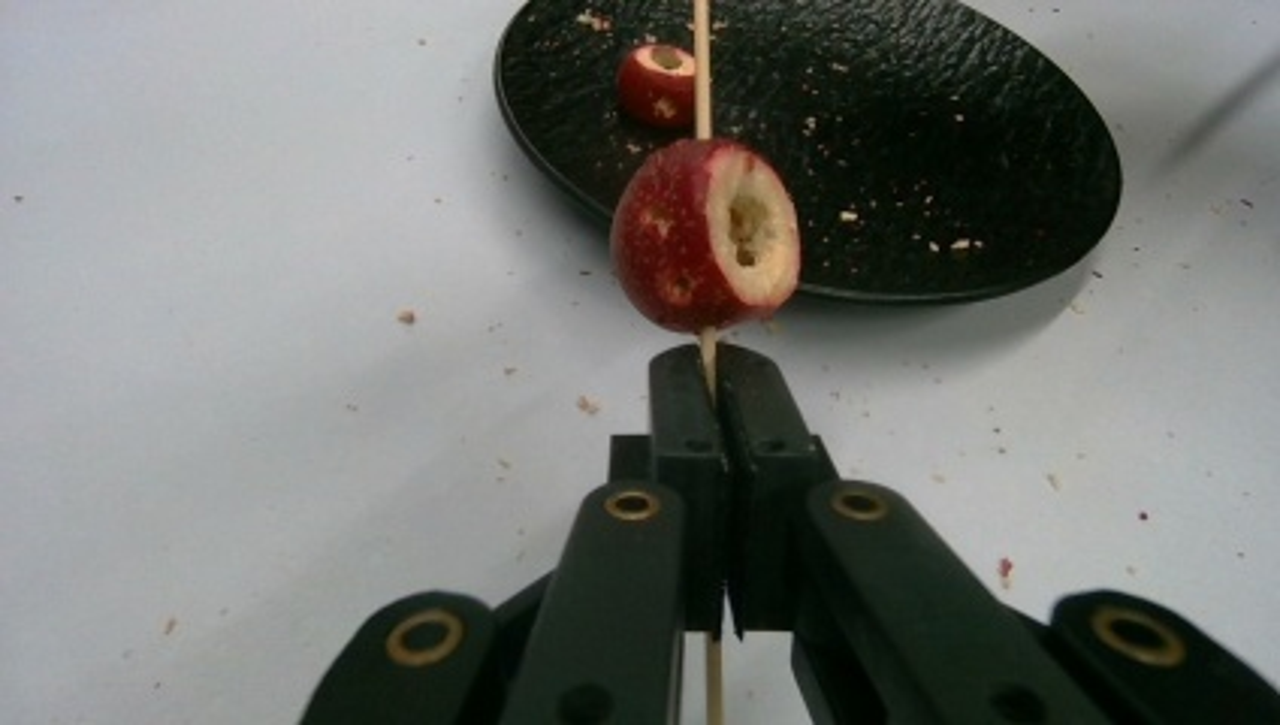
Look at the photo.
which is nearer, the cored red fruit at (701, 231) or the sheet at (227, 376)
The cored red fruit
